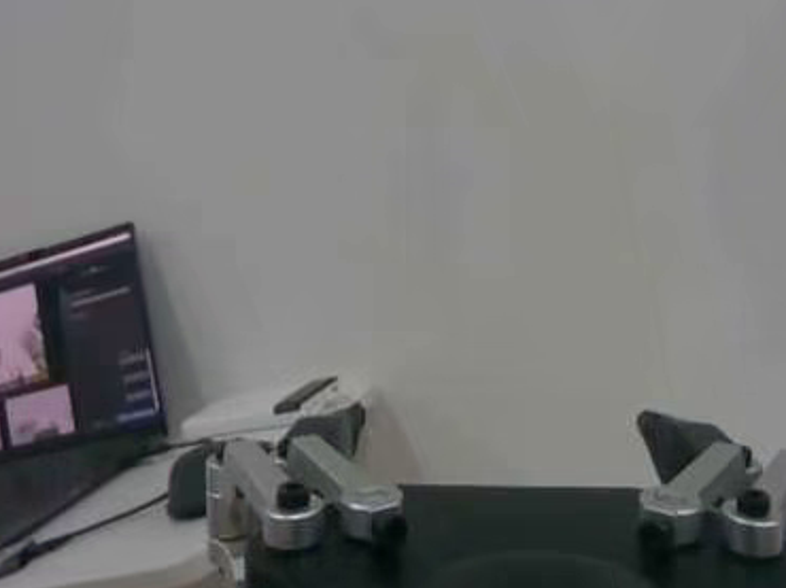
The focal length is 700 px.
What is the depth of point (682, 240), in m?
0.71
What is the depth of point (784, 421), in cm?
70.6
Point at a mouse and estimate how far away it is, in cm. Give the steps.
Location: (188, 470)
Opposite edges: (184, 518), (191, 448)
Apparent size = √((191 − 184)² + (518 − 448)²) = 70 px
Real size ≈ 5.7 cm
Depth = focal length × real size ÷ apparent size = 700 × 5.7 ÷ 70 = 57.0 cm
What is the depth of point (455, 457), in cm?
78.3
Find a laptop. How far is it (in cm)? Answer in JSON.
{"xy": [41, 414], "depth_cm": 84.8}
